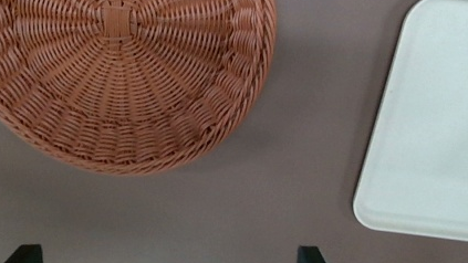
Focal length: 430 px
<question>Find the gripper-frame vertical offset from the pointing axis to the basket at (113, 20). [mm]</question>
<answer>Shift 99 mm up.</answer>
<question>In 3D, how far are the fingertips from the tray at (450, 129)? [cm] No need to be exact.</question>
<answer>Something like 40 cm.</answer>
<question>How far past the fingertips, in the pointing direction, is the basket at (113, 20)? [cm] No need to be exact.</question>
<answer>27 cm forward.</answer>
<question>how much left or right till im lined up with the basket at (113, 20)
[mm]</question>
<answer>Just about 76 mm to the left.</answer>
